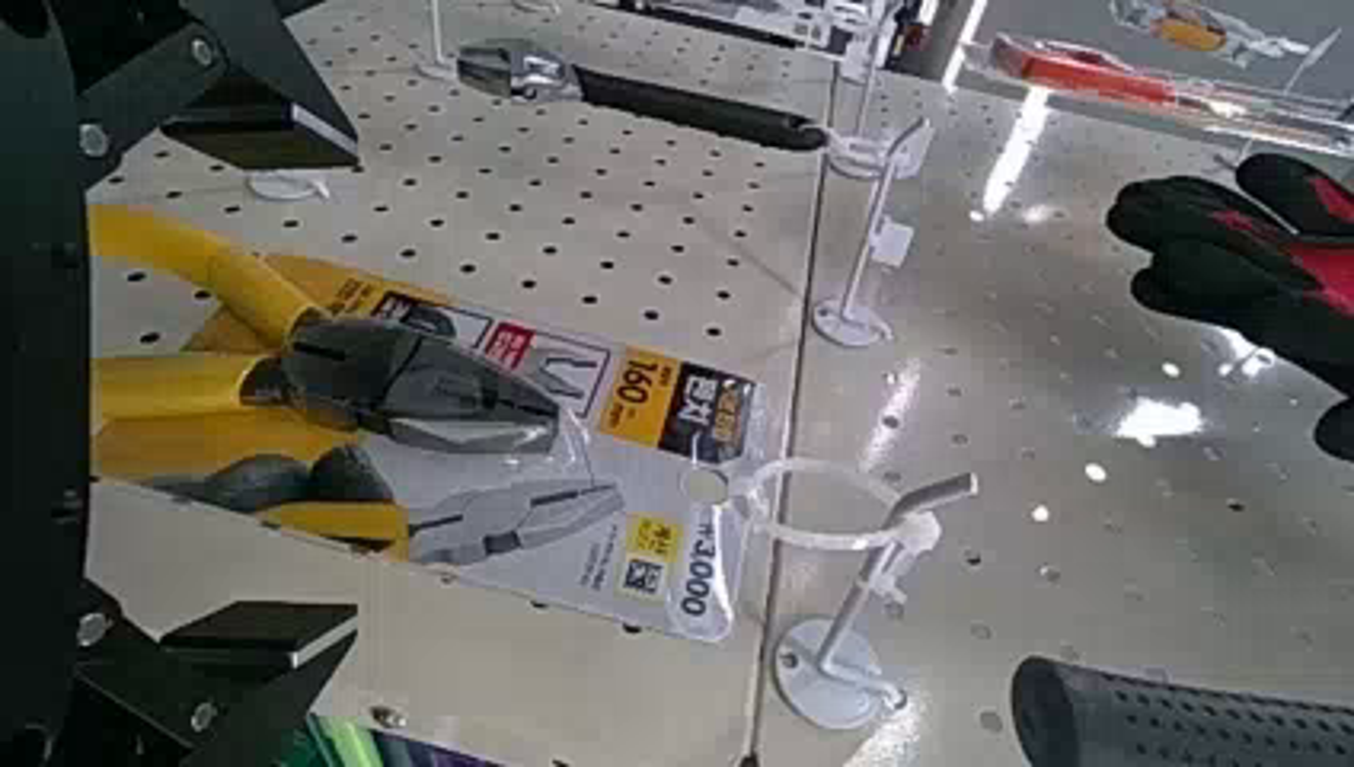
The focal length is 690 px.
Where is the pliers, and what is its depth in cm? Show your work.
Location: (486, 522)
Edge pixels: (410, 538), (621, 501)
Span in pixels = √((621 − 410)² + (538 − 501)²) = 214 px
True span ≈ 4.2 cm
Depth = focal length × true span ÷ span in pixels = 690 × 4.2 ÷ 214 = 13.5 cm
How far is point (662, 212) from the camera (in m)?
0.377
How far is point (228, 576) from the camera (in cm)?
19.8
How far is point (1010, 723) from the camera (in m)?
0.202
